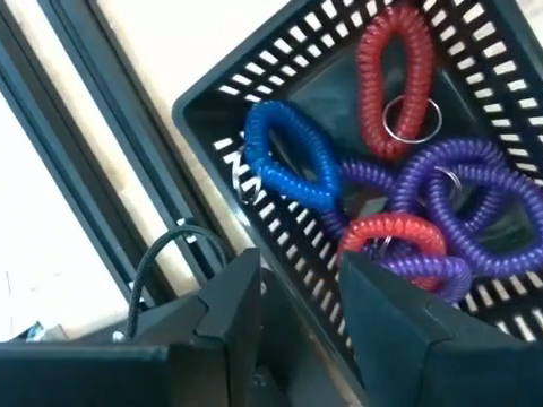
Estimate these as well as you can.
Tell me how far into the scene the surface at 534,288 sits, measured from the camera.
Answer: Around 15.4 cm.
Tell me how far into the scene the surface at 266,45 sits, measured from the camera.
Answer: Around 13.4 cm.
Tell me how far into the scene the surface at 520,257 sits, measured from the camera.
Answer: Around 14.0 cm.
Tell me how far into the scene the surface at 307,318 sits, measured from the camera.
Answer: Around 15.5 cm.
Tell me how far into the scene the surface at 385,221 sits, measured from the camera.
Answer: Around 15.5 cm.
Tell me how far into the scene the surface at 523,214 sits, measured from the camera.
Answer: Around 16.5 cm.
